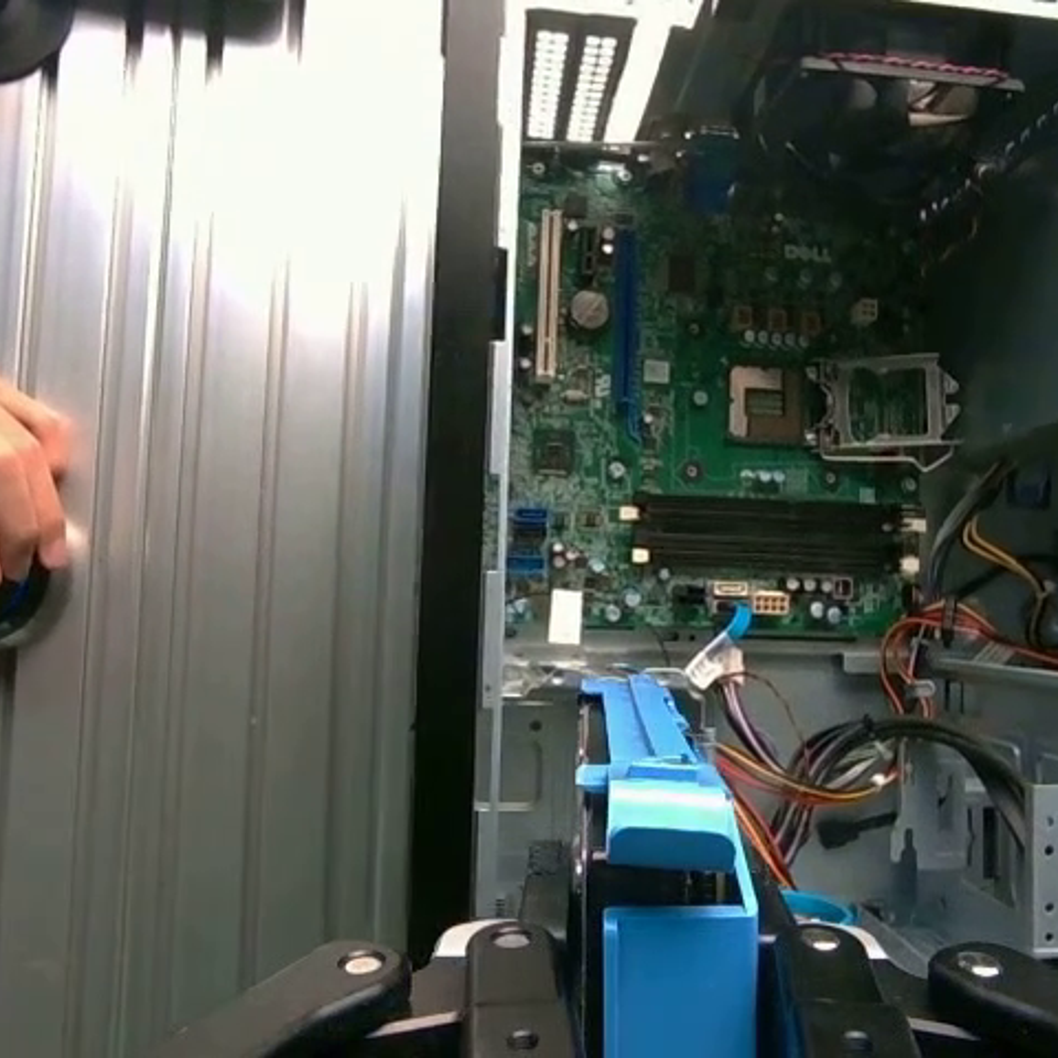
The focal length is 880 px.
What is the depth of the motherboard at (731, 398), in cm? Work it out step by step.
Actual size ≈ 21.9 cm
Endpoints: (723, 613), (740, 197)
Size in pixels = √((740 - 723)² + (613 - 197)²) = 416 px
Distance from the camera = focal length · actual size / size in pixels = 880 · 21.9 / 416 = 46.3 cm
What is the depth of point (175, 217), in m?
0.442
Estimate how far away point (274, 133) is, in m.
0.450
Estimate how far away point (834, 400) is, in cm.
45.5
